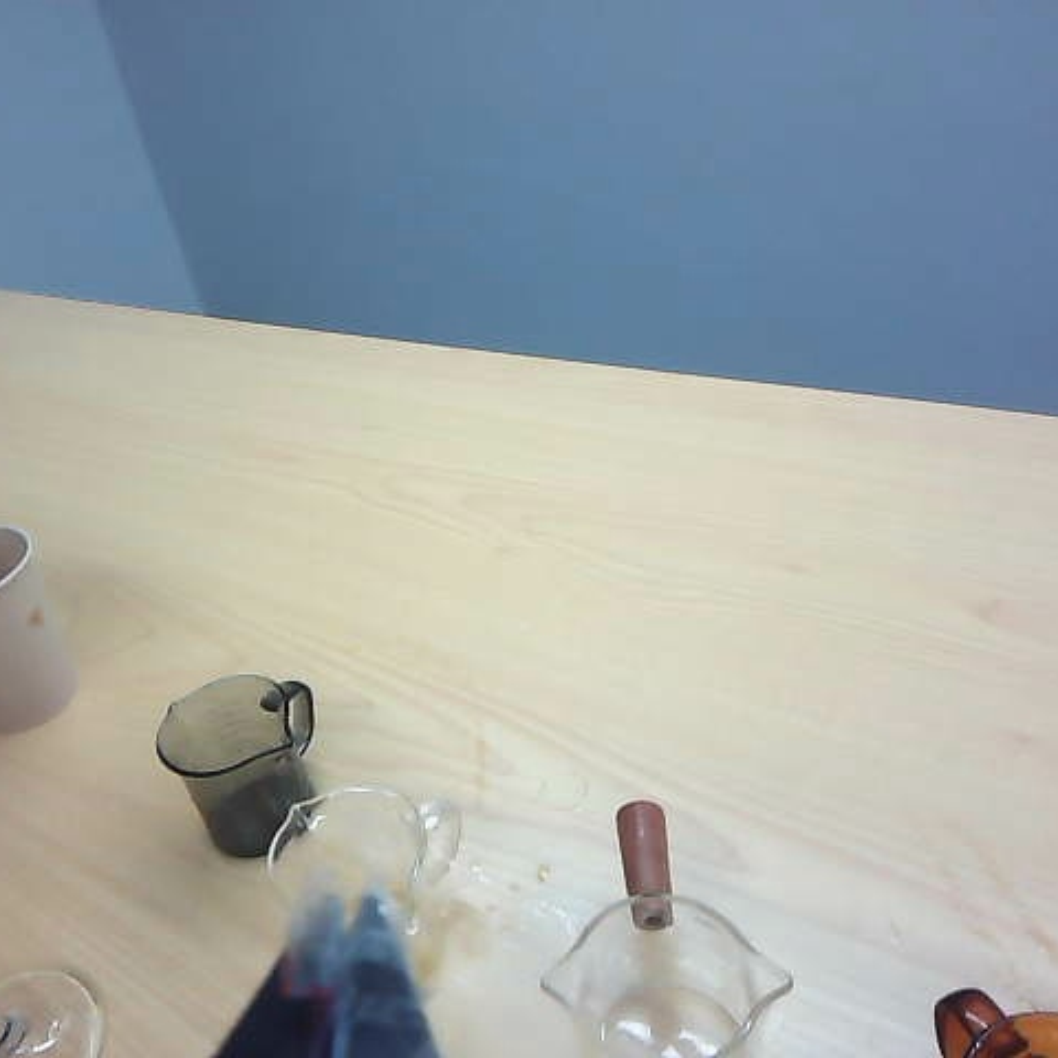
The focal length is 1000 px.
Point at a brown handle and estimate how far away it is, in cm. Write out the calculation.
Location: (968, 1015)
Edges: (935, 1022), (1012, 1022)
Size in pixels = 1012 − 935 = 77 px
Real size ≈ 2.2 cm
Depth = focal length × real size ÷ size in pixels = 1000 × 2.2 ÷ 77 = 28.6 cm
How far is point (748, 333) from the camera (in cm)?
164.6
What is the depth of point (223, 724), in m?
0.456
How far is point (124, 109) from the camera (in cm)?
236.6
